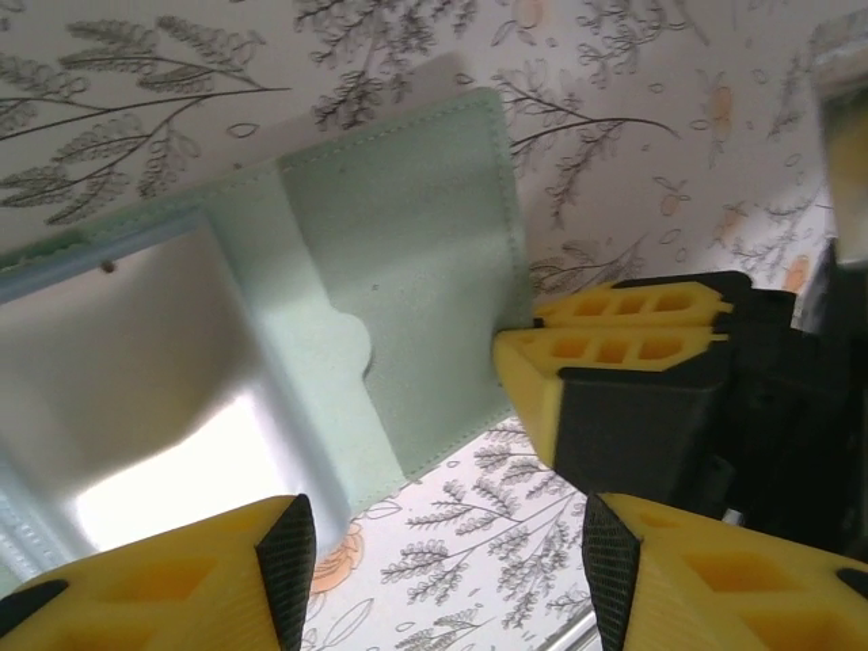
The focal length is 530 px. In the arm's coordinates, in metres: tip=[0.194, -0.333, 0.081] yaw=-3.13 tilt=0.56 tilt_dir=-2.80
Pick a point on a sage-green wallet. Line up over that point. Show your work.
Sage-green wallet: pixel (369, 247)
Going straight down, the gripper lands at: (330, 397)
Error right in the image ≈ 0.011 m
Error up in the image ≈ 0.041 m
Image right, in the arm's axes = (cos(yaw), sin(yaw)) = (cos(-3.13), sin(-3.13)) = (-1.000, -0.012)
Image up, in the arm's axes = (-sin(yaw), cos(yaw)) = (0.012, -1.000)
Move = error right × image right + error up × image up = 0.011 × (-1.000, -0.012) + 0.041 × (0.012, -1.000) = (-0.011, -0.041) m
New position = tip + move = (0.194, -0.333) + (-0.011, -0.041) = (0.183, -0.374) m
Distance to move = √((-0.011)² + (-0.041)²) = 0.042 m
Lined up before moving (within 0.02 m)? 0.042 ≥ 0.02, so no
